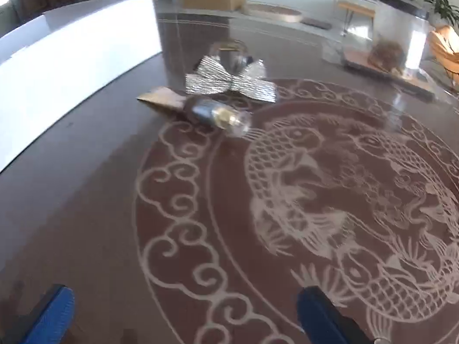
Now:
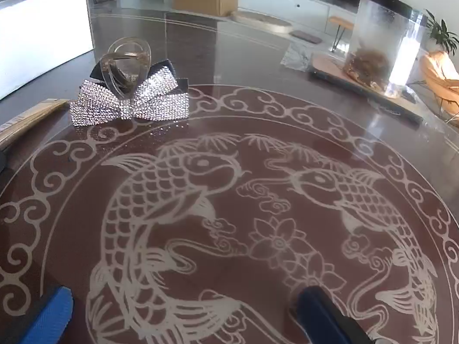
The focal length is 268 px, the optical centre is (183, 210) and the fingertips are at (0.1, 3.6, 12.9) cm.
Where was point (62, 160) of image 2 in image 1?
[191, 135]
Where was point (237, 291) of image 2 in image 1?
[342, 205]
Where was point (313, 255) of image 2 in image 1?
[379, 186]
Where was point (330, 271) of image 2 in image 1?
[391, 194]
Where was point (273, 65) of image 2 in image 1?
[316, 60]
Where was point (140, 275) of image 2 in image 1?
[284, 202]
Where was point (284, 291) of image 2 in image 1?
[368, 205]
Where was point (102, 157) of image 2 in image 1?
[225, 132]
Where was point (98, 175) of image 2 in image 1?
[228, 143]
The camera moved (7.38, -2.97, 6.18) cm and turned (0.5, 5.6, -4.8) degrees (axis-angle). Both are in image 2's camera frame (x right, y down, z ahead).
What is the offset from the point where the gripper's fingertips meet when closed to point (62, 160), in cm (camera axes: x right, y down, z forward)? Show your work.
Same point in image 1: (191, 135)
Lens distortion: too large to triangulate
Depth by eye ≈ 17.1 cm
Right of the camera ≈ -8.5 cm
Down from the camera ≈ -3.5 cm
Offset = (right, down, depth) − fingertips = (-8.5, -3.5, 17.1) − (0.1, 3.6, 12.9) = (-8.6, -7.1, 4.2) cm
Is that point where the fingertips would close? no
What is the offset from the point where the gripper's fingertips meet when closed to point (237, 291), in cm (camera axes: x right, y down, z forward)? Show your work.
Same point in image 1: (342, 205)
Lens distortion: too large to triangulate
Depth by eye ≈ 11.9 cm
Right of the camera ≈ 2.5 cm
Down from the camera ≈ 3.8 cm
Offset = (right, down, depth) − fingertips = (2.5, 3.8, 11.9) − (0.1, 3.6, 12.9) = (2.4, 0.2, -1.0) cm
Is that point where the fingertips would close? maybe
